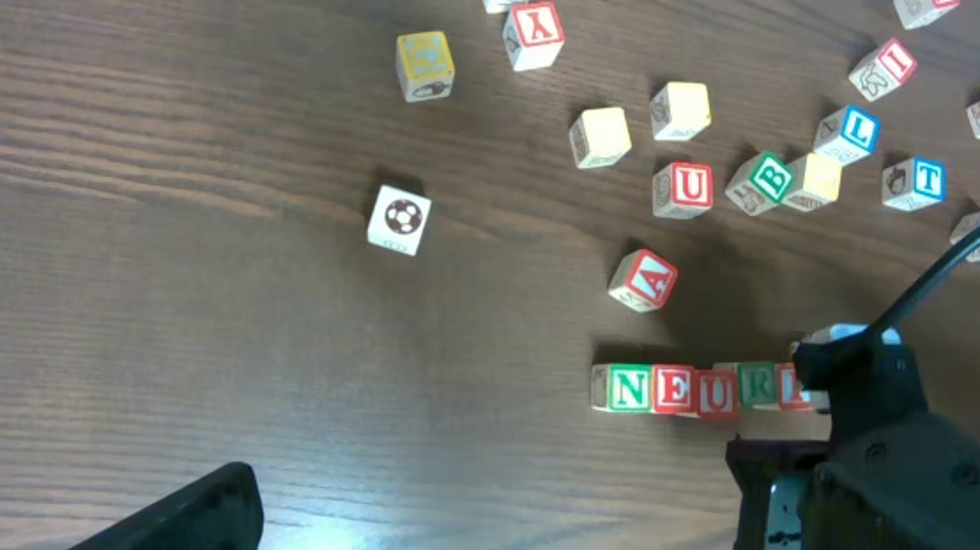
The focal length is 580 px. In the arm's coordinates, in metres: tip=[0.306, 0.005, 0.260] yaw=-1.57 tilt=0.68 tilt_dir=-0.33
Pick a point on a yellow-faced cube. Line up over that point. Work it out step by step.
Yellow-faced cube: pixel (425, 66)
Where the gripper would land: (410, 425)
Offset right in the picture: about -0.003 m
Offset up in the picture: about 0.218 m
Picture right, in the arm's axes = (cos(yaw), sin(yaw)) = (cos(-1.57), sin(-1.57)) = (0.001, -1.000)
Picture up, in the arm's axes = (-sin(yaw), cos(yaw)) = (1.000, 0.001)
Move = offset right * picture right + offset up * picture up = -0.003 * (0.001, -1.000) + 0.218 * (1.000, 0.001) = (0.218, 0.003) m
Goal = tip + move = (0.306, 0.005) + (0.218, 0.003) = (0.524, 0.008) m
Length of the move = sqrt(0.218^2 + 0.003^2) = 0.218 m
Lined up already (within 0.02 m)? 0.218 >= 0.02, so no
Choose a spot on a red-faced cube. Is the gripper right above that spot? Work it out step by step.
Red-faced cube: pixel (685, 179)
Where the gripper would land: (410, 425)
Offset right in the picture: about 0.173 m
Offset up in the picture: about 0.164 m
Picture right, in the arm's axes = (cos(yaw), sin(yaw)) = (cos(-1.57), sin(-1.57)) = (0.001, -1.000)
Picture up, in the arm's axes = (-sin(yaw), cos(yaw)) = (1.000, 0.001)
Move = offset right * picture right + offset up * picture up = 0.173 * (0.001, -1.000) + 0.164 * (1.000, 0.001) = (0.164, -0.173) m
Goal = tip + move = (0.306, 0.005) + (0.164, -0.173) = (0.470, -0.168) m
Length of the move = sqrt(0.164^2 + (-0.173)^2) = 0.238 m
Lined up (within 0.02 m)? 0.238 >= 0.02, so no
